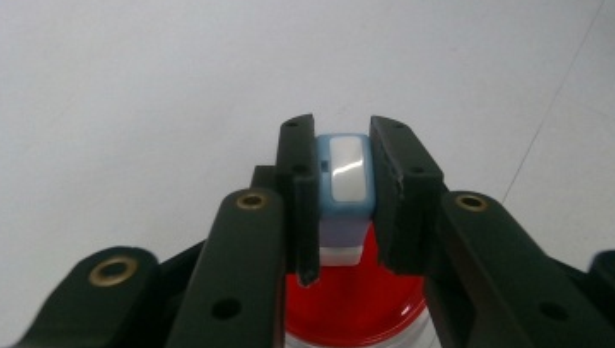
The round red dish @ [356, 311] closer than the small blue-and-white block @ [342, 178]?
Nope.
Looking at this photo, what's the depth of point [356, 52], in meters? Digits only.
0.208
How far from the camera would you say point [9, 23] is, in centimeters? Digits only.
20.9
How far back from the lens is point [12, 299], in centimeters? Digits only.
13.7
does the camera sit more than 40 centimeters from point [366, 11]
Nope.
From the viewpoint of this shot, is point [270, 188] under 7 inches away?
Yep.
